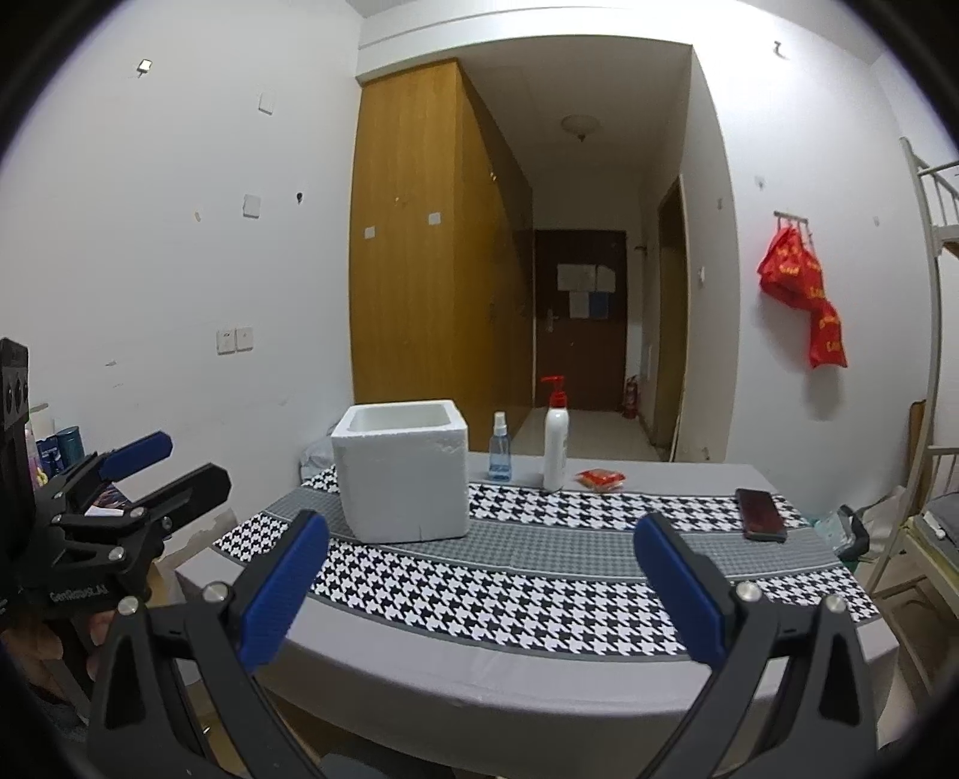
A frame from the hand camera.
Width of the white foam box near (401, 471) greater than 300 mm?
no
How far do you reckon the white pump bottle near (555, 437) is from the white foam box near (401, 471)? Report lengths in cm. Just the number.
27.4
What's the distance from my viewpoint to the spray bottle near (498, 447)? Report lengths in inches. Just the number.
26.5
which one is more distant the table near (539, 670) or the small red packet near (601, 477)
small red packet
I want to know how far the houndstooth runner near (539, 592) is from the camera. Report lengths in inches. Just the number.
14.9
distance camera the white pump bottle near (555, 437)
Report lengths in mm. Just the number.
608
